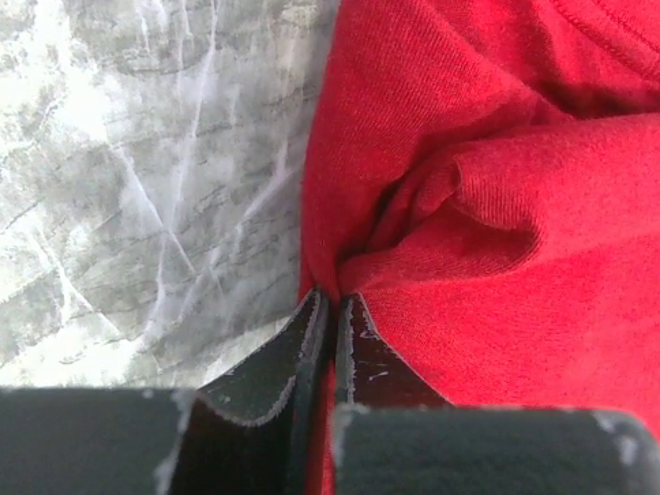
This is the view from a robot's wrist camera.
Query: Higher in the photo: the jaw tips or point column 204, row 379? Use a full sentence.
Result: In the photo, the jaw tips appear higher than point column 204, row 379.
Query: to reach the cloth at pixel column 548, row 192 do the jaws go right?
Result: yes
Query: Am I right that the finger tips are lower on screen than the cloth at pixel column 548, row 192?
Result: Yes.
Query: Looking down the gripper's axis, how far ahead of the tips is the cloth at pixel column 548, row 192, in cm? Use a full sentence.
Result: The forward offset of the cloth at pixel column 548, row 192 from the gripper's fingertips along the gripper's pointing direction is 1.2 centimeters.
